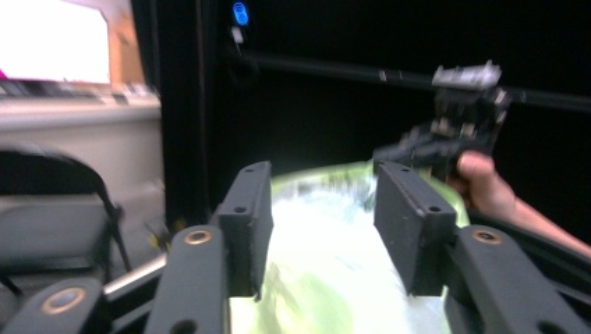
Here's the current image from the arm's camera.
### Tell me the distance from the camera to the spot at pixel (135, 194).
about 5.8 feet

### delta depth the spot at pixel (358, 18) vs the spot at pixel (541, 118)?
about 0.7 feet

### What is the true 3D distance from the spot at pixel (135, 194) to the spot at pixel (215, 181)?
about 1.6 feet

### Say the depth of the spot at pixel (382, 67).
about 4.0 feet

